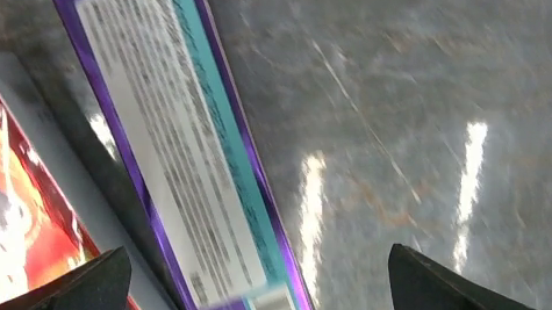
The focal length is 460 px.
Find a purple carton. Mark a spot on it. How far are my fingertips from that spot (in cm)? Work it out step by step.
Where the fingertips would meet: pixel (258, 259), depth ≈ 14.9 cm
Purple carton: pixel (193, 155), depth ≈ 16.4 cm
Forward = object depth − fingertip depth = 16.4 − 14.9 = 1.5 cm
Right of the fingertips ≈ -2.4 cm
Down from the fingertips ≈ -3.6 cm
Distance = √(forward² + right² + down²) = √(1.5² + (-2.4)² + (-3.6)²) = 4.6 cm
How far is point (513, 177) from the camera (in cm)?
23.1
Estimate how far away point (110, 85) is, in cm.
15.4
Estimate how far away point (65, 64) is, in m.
0.187
